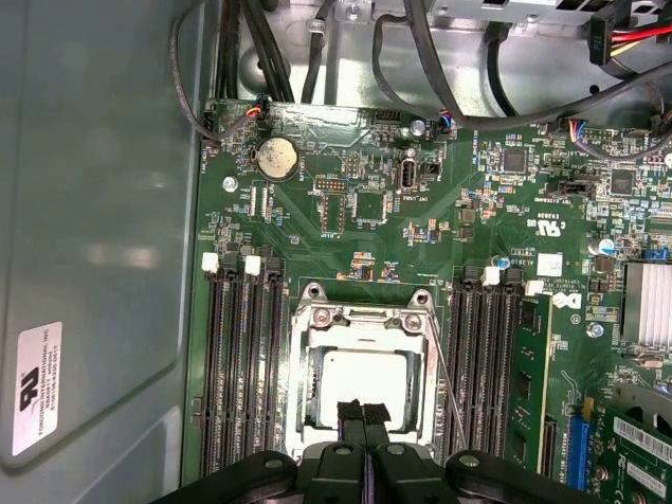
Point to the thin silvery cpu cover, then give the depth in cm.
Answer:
(363,317), 21.0 cm

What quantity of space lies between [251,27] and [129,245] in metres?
0.14

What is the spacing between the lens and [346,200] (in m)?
0.22

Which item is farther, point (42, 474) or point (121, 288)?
point (121, 288)

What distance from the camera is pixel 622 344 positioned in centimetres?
21.8

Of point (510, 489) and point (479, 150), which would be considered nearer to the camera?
point (510, 489)

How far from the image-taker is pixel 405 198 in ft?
0.71

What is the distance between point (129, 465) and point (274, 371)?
0.246 ft

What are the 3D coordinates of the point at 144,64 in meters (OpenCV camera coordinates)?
(-0.070, -0.069, 0.153)

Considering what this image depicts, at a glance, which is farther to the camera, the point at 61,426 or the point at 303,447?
the point at 303,447

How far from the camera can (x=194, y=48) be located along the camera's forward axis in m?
0.20

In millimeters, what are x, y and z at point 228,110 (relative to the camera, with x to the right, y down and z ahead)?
(-56, -73, 216)

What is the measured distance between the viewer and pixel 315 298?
21.4cm

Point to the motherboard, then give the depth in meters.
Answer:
(347, 225), 0.216 meters

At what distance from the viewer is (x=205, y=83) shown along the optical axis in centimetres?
22.0

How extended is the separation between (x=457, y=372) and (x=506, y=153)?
0.12 m

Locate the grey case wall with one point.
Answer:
(105, 157)

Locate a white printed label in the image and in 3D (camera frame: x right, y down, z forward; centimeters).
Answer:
(37, 389), at (-7.6, 3.5, 10.5)

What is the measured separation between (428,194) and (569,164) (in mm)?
77

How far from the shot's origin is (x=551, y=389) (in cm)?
21.7

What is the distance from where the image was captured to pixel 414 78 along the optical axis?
231 mm
